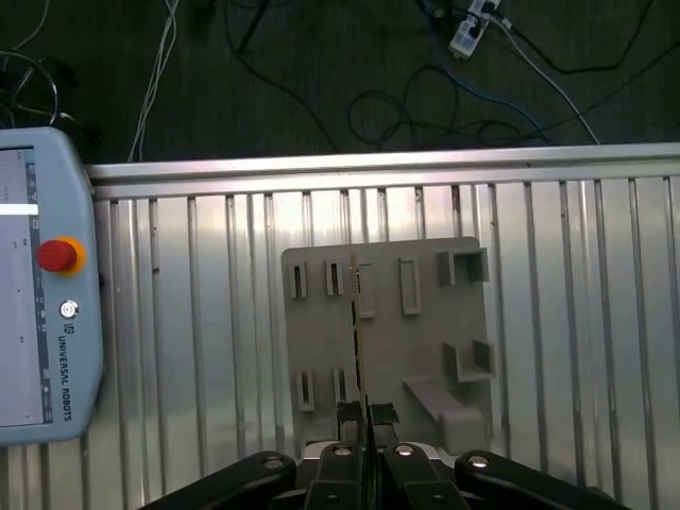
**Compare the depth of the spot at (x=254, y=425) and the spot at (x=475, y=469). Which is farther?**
The spot at (x=254, y=425)

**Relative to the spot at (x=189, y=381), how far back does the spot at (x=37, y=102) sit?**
About 30.9 in

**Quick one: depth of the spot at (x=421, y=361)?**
About 17.1 in

